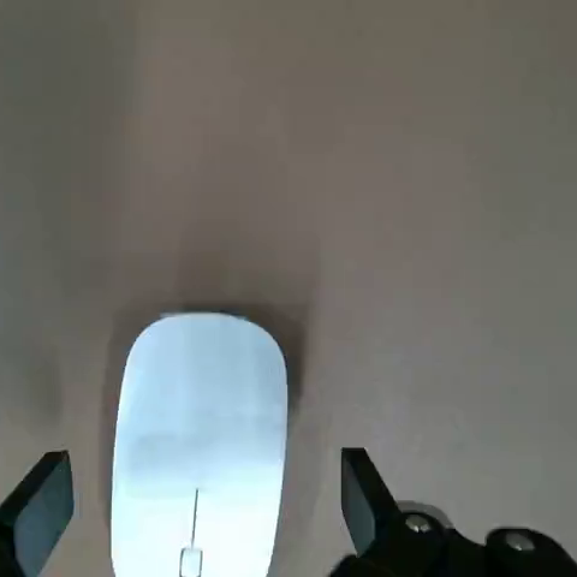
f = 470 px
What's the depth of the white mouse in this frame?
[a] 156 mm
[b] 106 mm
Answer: [a]
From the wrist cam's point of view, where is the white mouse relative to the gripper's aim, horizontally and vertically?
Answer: Left: 4 mm and down: 6 mm
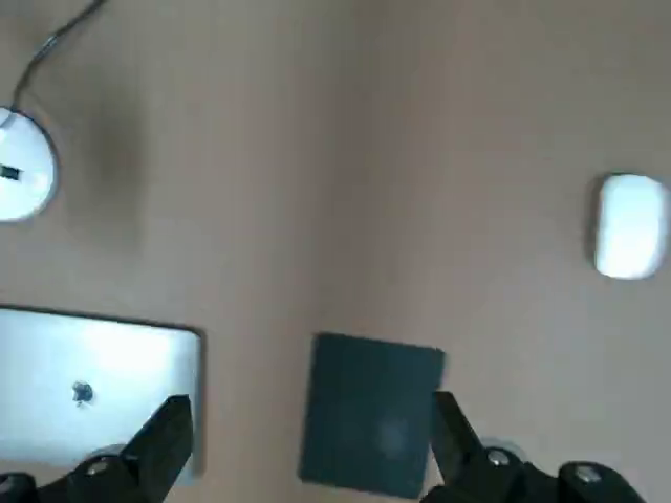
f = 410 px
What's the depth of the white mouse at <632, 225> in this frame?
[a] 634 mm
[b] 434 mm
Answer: [b]
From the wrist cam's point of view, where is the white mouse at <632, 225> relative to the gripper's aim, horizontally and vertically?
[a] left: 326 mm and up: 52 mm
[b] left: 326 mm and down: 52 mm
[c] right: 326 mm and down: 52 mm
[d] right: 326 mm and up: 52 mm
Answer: [d]
